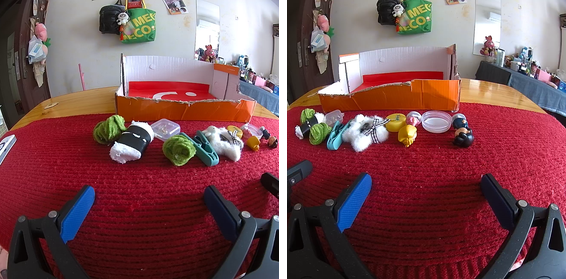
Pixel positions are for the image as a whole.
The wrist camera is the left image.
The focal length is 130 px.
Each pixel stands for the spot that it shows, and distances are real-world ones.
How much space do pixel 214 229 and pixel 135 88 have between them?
377 millimetres

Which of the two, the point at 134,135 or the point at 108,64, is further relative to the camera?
the point at 108,64

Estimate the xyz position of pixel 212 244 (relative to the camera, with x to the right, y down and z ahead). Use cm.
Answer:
(5.3, 7.8, 6.3)

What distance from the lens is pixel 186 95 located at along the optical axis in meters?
0.34

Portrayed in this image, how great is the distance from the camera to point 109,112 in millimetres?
263

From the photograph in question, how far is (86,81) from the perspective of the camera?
4.364 ft

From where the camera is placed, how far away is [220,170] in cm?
12.2

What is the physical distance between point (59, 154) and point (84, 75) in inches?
57.50

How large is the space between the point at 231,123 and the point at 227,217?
0.22 metres

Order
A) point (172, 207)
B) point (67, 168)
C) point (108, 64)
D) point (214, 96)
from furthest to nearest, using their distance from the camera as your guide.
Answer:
point (108, 64) → point (214, 96) → point (67, 168) → point (172, 207)

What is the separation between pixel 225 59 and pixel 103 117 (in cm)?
164.3

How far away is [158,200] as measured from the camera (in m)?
0.10

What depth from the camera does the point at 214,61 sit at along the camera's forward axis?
1.04m

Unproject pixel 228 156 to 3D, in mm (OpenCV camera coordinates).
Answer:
(109, 20, 134)

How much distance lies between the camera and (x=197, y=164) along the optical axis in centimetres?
13.3

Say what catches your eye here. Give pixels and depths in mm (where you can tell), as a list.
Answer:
- black bag (109, 19)
- green tote bag (141, 23)
- dark door (20, 64)
- orange box (183, 110): 192 mm

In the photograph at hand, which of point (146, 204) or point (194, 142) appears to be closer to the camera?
point (146, 204)

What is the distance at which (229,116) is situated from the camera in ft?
0.67
